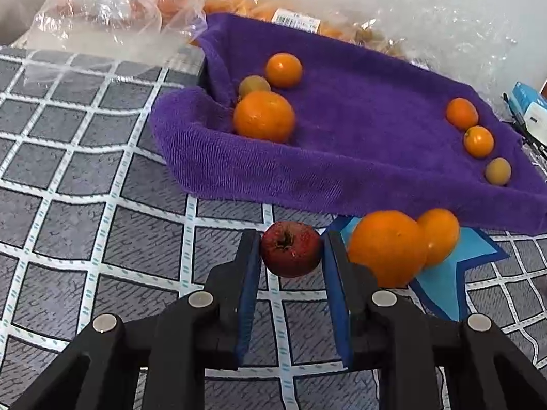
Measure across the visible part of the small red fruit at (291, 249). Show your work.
Actual size: about 2.1 cm
Edge pixels: (291, 221), (291, 278)
Apparent size = 278 - 221 = 57 px
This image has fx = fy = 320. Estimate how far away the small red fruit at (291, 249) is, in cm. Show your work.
Distance from the camera = focal length * actual size / apparent size = 320 * 2.1 / 57 = 11.8 cm
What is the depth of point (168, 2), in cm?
27.5
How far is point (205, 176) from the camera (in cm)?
16.2
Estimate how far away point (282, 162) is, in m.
0.162
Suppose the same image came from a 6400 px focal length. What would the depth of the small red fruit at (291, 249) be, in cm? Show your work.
Distance from the camera = focal length * actual size / apparent size = 6400 * 2.1 / 57 = 235.8 cm
